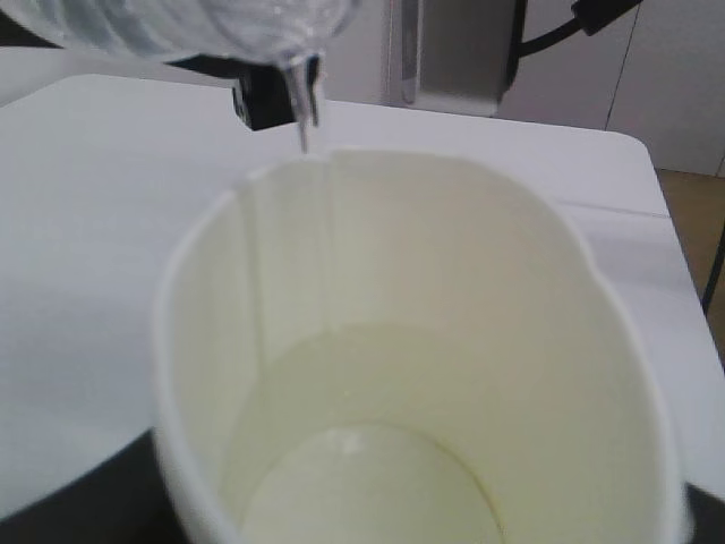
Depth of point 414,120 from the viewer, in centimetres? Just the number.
49.5

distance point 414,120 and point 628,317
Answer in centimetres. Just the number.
28.2

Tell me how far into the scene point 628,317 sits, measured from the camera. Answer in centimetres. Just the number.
26.9

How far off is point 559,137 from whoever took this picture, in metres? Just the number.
0.471

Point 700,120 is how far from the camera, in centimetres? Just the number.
175.9

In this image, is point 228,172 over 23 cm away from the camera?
Yep

